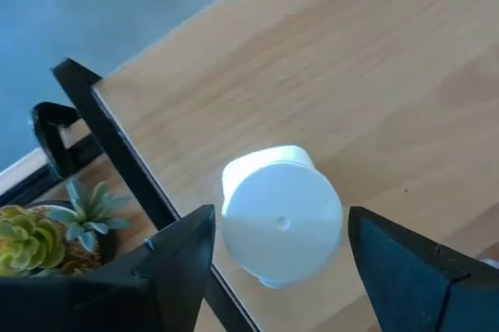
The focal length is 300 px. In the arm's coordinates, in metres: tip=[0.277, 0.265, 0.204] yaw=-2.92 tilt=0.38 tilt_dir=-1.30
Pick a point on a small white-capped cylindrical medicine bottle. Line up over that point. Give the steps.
Small white-capped cylindrical medicine bottle: at (281, 214)
Going straight down, the gripper lands at: (288, 220)
Error right in the image ≈ -0.003 m
Error up in the image ≈ 0.004 m
Image right, in the arm's axes = (cos(yaw), sin(yaw)) = (cos(-2.92), sin(-2.92)) = (-0.976, -0.220)
Image up, in the arm's axes = (-sin(yaw), cos(yaw)) = (0.220, -0.976)
Move = error right × image right + error up × image up = -0.003 × (-0.976, -0.220) + 0.004 × (0.220, -0.976) = (0.004, -0.003) m
New position = tip + move = (0.277, 0.265) + (0.004, -0.003) = (0.281, 0.262) m
Length of the move = √(0.004² + (-0.003)²) = 0.005 m
Lined up before moving (within 0.02 m)? 0.005 < 0.02, so yes
